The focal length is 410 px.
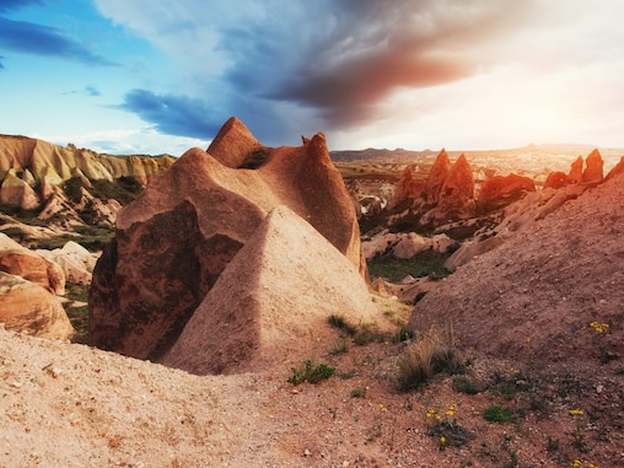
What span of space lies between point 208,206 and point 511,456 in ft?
47.6

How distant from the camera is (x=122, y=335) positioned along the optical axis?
17.2m

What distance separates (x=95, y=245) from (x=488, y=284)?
65673 mm

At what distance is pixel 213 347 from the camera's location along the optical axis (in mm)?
10292

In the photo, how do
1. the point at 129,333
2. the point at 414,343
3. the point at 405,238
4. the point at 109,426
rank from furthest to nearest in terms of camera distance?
the point at 405,238, the point at 129,333, the point at 414,343, the point at 109,426

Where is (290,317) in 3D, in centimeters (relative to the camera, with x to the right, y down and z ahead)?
(-55, 217, 1076)

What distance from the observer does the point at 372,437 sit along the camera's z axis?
5705mm

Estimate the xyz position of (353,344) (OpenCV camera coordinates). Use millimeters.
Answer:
(1011, 2688, 9957)

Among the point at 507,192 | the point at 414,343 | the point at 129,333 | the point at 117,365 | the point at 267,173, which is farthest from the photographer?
the point at 507,192

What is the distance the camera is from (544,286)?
923 cm

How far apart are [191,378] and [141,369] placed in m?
0.90

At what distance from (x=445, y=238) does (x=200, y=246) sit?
34.0 m

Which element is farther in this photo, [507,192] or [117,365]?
[507,192]

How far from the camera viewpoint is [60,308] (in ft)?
73.7

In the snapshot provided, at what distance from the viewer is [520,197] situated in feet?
188

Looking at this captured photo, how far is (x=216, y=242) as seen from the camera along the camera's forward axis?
53.2 ft

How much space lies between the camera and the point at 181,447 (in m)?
5.60

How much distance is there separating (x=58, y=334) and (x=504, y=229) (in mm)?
36595

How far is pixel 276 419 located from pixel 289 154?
17705 mm

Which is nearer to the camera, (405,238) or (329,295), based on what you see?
(329,295)

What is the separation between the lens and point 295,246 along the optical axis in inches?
560

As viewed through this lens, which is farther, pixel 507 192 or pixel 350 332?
pixel 507 192

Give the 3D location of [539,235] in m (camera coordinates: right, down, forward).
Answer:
(6.73, 0.03, 11.75)
